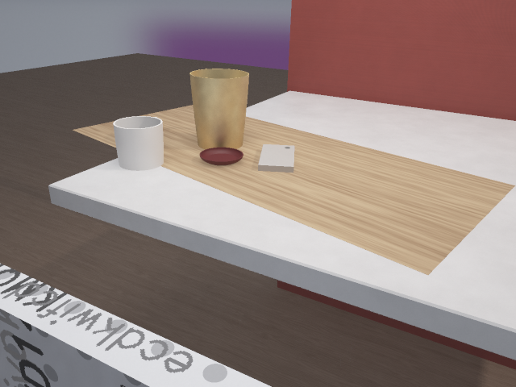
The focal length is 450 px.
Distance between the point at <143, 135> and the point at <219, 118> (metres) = 0.134 m
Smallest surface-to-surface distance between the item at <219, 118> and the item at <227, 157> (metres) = 0.010 m
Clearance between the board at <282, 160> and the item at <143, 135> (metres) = 0.145 m
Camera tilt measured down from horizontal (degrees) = 24°
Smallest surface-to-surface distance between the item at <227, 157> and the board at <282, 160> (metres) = 0.026 m
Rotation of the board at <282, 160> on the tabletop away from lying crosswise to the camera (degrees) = 85°
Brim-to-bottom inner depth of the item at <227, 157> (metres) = 0.008 m
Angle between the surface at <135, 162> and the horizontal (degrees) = 87°
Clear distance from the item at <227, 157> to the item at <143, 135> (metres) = 0.054 m
